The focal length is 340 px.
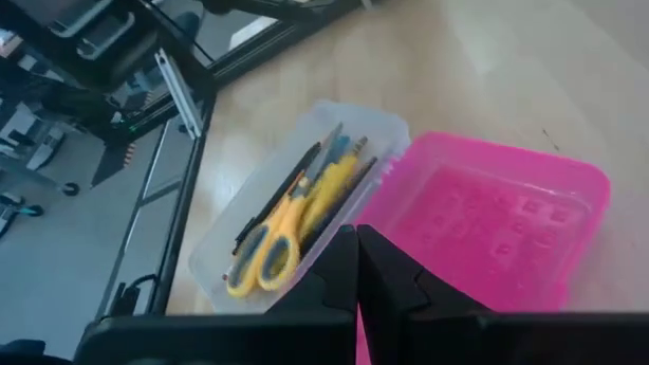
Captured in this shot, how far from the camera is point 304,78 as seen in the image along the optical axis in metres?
0.48

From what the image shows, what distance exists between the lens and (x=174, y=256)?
41.1 centimetres

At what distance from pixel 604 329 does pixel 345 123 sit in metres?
0.35

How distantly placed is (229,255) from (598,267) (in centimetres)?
30.8

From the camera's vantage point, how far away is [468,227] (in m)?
0.24

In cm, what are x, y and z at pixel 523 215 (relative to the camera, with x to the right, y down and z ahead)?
(13.5, 2.2, 22.8)

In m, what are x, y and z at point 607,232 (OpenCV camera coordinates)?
(0.167, 0.029, 0.198)

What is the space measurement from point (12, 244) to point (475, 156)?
397.4cm

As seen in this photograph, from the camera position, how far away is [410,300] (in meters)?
0.06

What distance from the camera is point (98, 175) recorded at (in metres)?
2.88

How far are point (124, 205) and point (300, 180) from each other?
2.44 meters

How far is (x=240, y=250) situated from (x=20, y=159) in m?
3.62

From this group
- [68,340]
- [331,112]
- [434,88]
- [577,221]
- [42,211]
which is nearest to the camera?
[577,221]

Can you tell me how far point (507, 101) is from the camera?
0.932ft

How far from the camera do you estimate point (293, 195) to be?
0.33m

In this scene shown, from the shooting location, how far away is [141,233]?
2.07 meters

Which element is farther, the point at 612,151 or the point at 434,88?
the point at 434,88

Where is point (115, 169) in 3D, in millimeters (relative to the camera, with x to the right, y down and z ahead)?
(-1692, -103, 2764)

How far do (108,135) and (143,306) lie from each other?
0.44m

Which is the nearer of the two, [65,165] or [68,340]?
[68,340]

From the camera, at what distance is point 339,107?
0.40 metres

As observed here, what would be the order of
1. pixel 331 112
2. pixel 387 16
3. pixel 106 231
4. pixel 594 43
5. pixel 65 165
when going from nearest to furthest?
pixel 594 43 < pixel 331 112 < pixel 387 16 < pixel 106 231 < pixel 65 165

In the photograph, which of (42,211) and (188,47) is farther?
(42,211)
